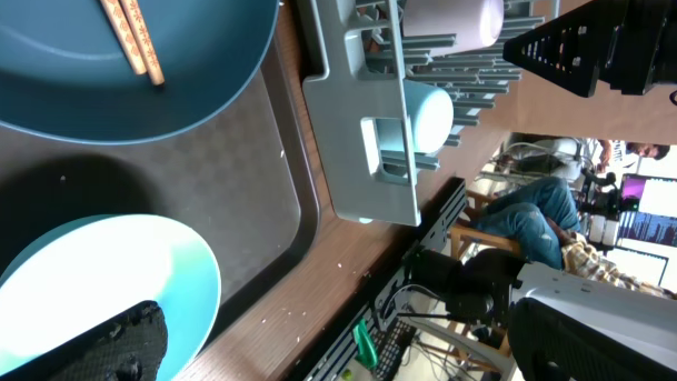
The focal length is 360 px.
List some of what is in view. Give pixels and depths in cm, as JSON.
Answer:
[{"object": "white-blue bowl", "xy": [87, 290], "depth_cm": 21.8}, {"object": "blue plate", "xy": [87, 67], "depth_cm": 19.6}]

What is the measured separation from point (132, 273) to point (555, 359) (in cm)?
24.5

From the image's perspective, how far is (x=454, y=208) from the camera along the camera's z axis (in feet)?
2.062

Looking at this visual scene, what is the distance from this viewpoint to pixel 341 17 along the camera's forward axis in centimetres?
26.8

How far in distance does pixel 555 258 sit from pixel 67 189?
1.865 m

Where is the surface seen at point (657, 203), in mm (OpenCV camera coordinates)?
(2295, 96, 2601)

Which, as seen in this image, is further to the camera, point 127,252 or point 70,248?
point 127,252

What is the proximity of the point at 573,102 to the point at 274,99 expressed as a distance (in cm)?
75.2

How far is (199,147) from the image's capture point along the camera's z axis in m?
0.260

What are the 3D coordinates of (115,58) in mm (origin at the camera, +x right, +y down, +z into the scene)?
(-129, -76, 205)

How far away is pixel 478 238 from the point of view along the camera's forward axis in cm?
192.0

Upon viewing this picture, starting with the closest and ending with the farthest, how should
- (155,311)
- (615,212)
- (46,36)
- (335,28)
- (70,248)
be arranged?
(155,311) < (46,36) < (70,248) < (335,28) < (615,212)

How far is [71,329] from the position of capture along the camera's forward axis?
216mm

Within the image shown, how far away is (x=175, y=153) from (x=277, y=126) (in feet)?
0.304

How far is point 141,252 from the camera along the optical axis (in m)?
0.237

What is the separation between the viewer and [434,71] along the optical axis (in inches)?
16.97

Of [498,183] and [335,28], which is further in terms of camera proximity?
[498,183]

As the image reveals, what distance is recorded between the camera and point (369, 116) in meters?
0.302
